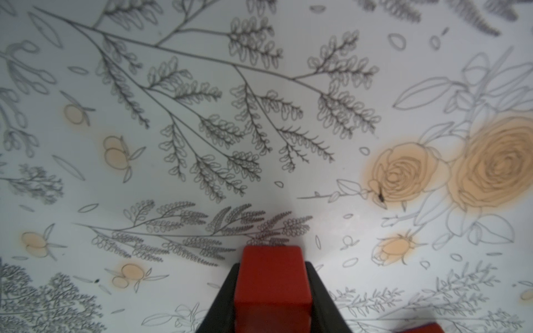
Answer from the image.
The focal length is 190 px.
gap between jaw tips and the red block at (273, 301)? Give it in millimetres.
roughly 26 mm

